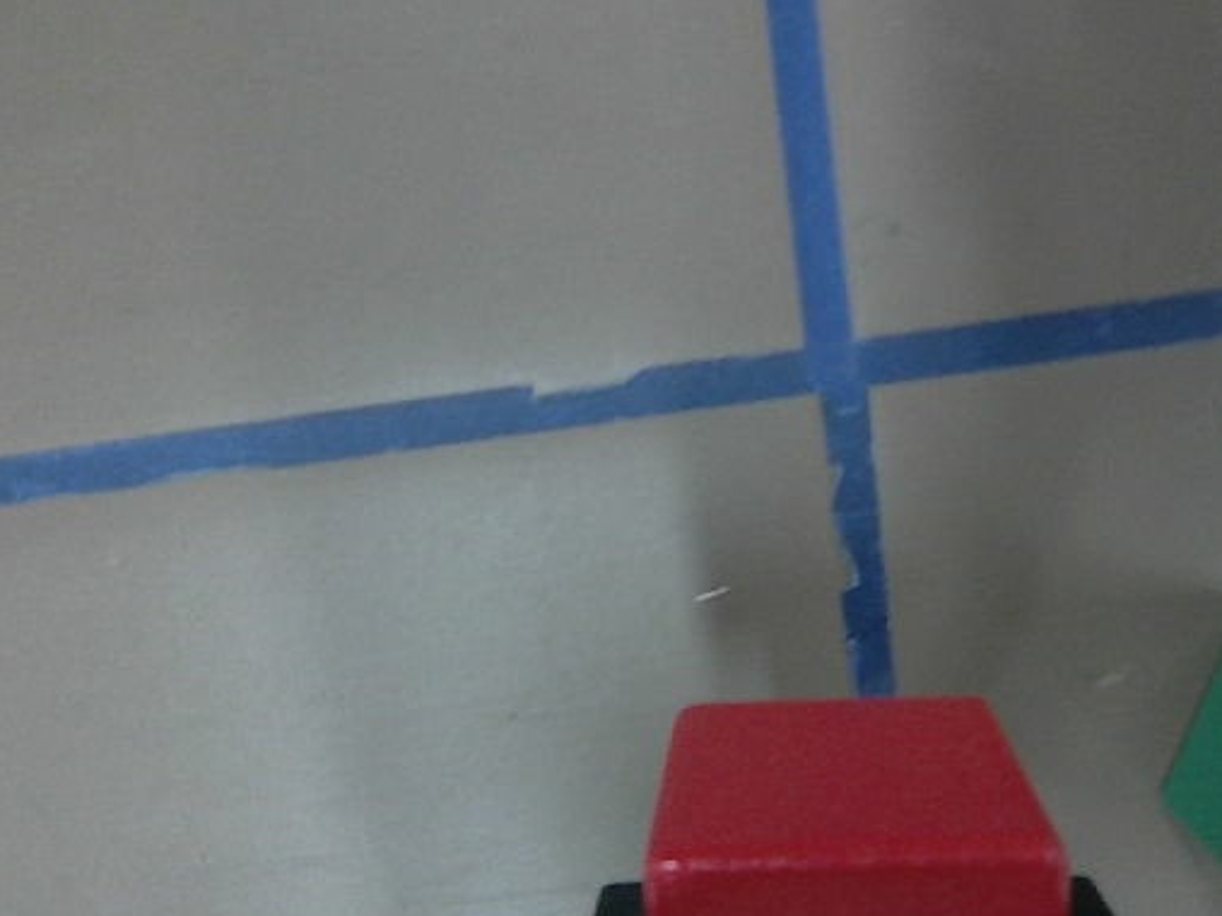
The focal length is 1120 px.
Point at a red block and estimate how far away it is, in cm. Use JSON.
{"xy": [859, 890], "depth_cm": 12.9}
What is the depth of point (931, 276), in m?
0.228
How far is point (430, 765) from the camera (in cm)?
24.4
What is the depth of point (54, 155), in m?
0.222
